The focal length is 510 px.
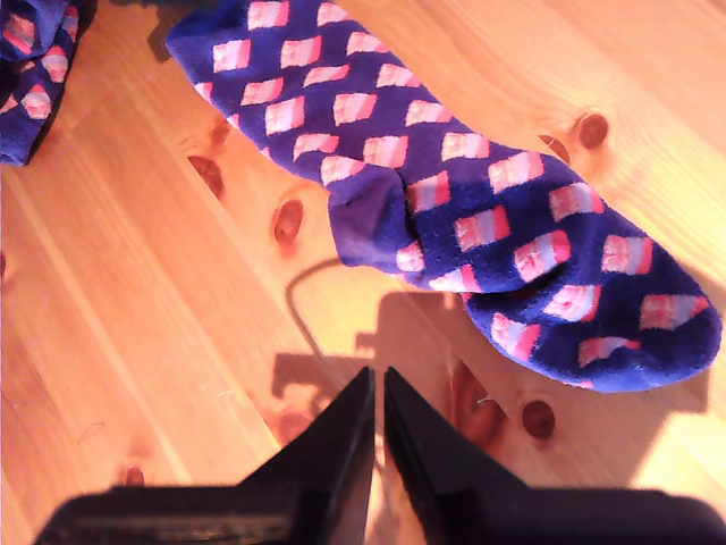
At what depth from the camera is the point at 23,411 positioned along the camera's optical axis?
0.943 ft

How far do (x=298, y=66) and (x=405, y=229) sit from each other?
4.42 inches

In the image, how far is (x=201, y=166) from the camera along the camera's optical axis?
0.285 metres

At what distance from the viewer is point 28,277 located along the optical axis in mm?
302

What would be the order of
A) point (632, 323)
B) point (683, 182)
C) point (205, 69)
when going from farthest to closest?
1. point (205, 69)
2. point (683, 182)
3. point (632, 323)

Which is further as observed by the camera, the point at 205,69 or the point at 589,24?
the point at 205,69

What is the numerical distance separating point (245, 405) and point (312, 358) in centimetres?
4.2

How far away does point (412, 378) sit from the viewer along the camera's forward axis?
0.237m

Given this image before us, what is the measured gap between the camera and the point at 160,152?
293 millimetres

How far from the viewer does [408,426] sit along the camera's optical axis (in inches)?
3.82

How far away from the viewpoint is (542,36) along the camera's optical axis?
24.8cm

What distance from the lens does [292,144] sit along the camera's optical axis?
0.811ft

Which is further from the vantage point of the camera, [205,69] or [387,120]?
[205,69]

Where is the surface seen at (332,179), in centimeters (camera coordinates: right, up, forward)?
(-1.6, 4.1, 22.8)

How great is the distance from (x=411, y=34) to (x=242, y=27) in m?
0.088

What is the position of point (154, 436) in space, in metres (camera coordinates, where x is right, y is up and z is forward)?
(-0.110, -0.084, 0.265)

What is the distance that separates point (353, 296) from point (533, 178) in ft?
0.324

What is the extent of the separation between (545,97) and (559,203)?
0.072 m

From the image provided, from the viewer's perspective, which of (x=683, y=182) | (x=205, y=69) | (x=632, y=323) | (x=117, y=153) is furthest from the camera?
(x=117, y=153)

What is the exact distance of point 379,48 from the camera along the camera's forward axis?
0.831 feet

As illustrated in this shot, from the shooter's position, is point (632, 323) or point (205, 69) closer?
point (632, 323)

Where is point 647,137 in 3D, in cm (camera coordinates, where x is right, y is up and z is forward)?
(12.2, 5.9, 22.9)

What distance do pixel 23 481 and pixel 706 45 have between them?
402mm
